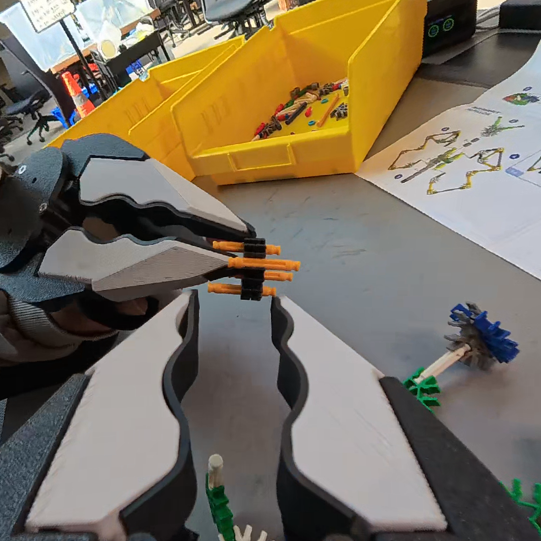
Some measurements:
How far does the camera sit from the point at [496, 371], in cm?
21.1
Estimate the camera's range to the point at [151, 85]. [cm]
72.9
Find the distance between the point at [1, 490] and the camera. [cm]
5.8
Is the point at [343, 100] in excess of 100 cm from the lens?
no
